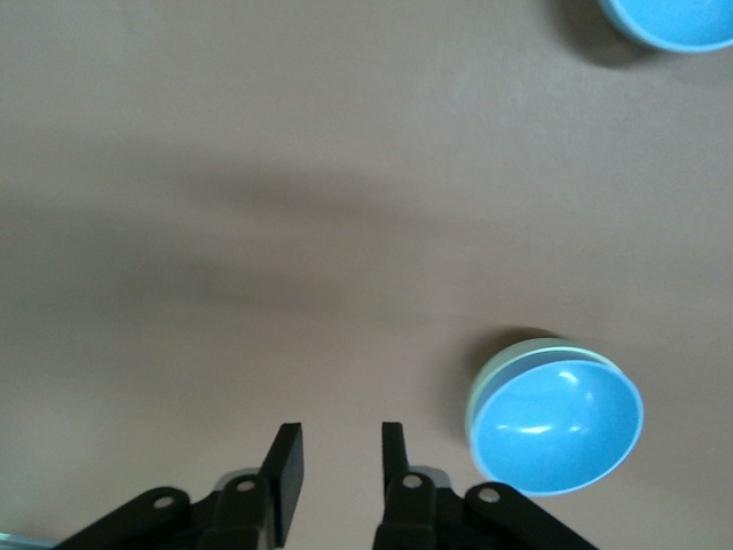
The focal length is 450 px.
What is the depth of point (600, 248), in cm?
36.3
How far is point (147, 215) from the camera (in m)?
0.37
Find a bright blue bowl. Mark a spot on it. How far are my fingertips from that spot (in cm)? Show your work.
Where the fingertips would meet: at (342, 447), depth ≈ 16.4 cm
Bright blue bowl: at (557, 425), depth ≈ 38.8 cm
Forward = object depth − fingertip depth = 38.8 − 16.4 = 22.4 cm
Right of the fingertips ≈ 17.5 cm
Down from the fingertips ≈ 6.6 cm
Straight-line distance = √(forward² + right² + down²) = √(22.4² + 17.5² + 6.6²) = 29.2 cm
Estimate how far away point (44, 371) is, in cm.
42.0
